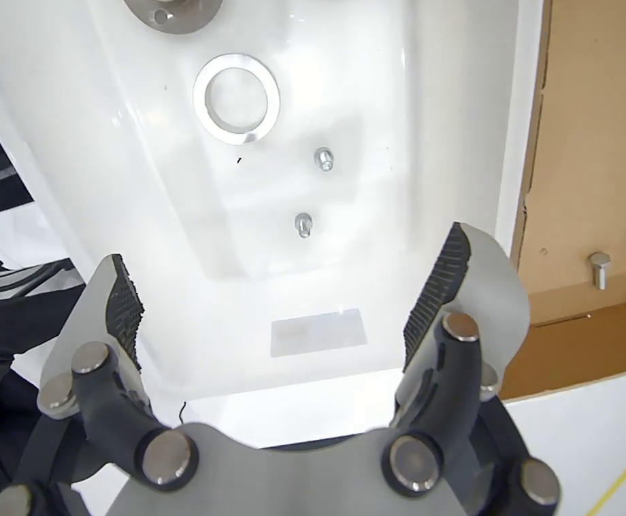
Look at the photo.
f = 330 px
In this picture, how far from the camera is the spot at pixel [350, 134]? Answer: About 0.209 m from the camera.
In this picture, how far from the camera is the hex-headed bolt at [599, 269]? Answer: About 0.280 m from the camera.
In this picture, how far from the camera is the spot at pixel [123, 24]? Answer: About 0.163 m from the camera.
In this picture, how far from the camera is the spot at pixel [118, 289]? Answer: About 0.100 m from the camera.
